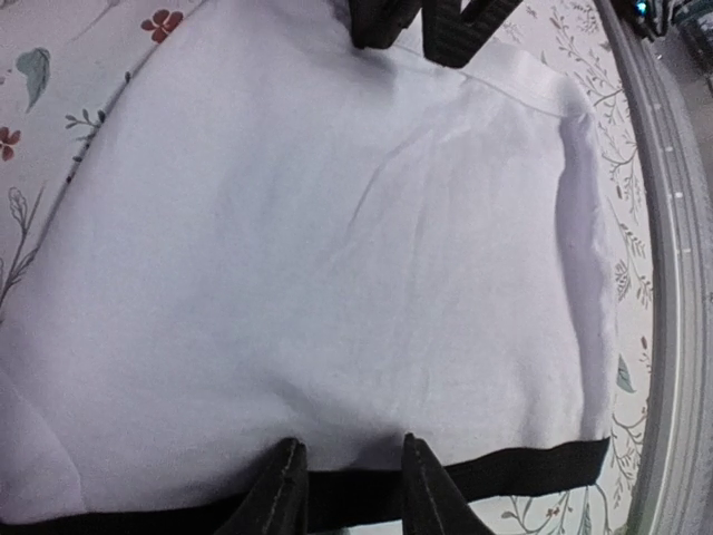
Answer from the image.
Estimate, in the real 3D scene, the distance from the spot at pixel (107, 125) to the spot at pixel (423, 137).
The distance from the spot at pixel (107, 125) to the spot at pixel (423, 137) is 0.102 m.

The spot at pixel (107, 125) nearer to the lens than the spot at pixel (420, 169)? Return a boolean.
true

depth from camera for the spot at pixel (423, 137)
The depth of the spot at pixel (423, 137) is 0.126 m.

